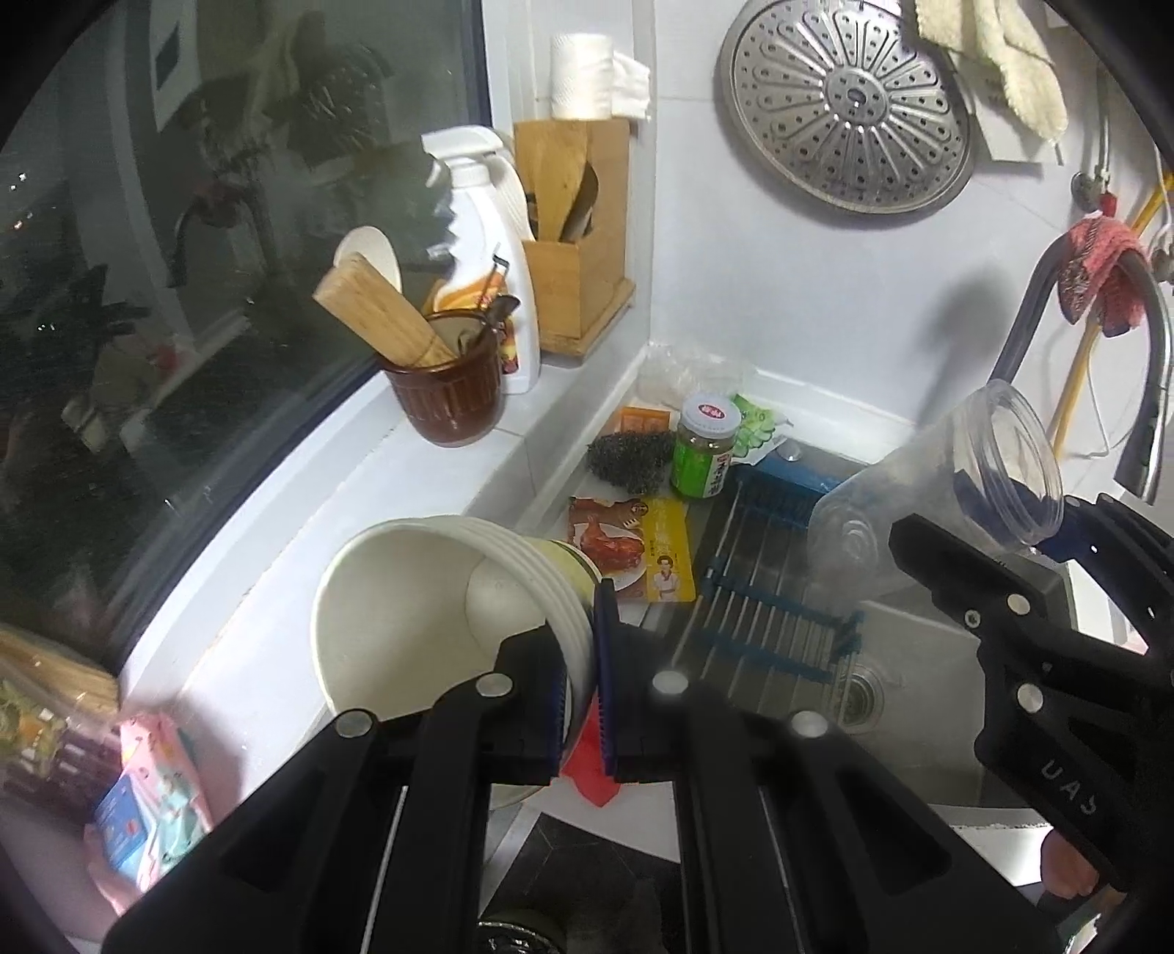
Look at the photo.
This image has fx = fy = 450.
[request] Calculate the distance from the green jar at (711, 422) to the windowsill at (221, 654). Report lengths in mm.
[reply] 472 mm
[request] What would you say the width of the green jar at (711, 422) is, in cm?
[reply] 5.6 cm
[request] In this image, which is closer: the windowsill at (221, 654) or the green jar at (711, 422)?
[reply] the windowsill
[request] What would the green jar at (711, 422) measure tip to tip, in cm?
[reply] 10.9 cm
